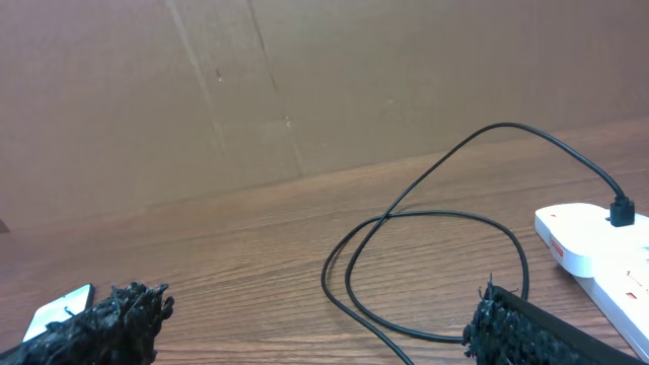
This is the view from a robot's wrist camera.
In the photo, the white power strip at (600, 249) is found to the right of the gripper.
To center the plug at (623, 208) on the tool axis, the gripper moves 0.23 metres right and 0.05 metres down.
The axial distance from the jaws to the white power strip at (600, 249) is 0.14 metres.
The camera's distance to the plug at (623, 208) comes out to 0.25 metres.
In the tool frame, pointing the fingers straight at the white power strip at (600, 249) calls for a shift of 0.22 metres right and 0.08 metres down.
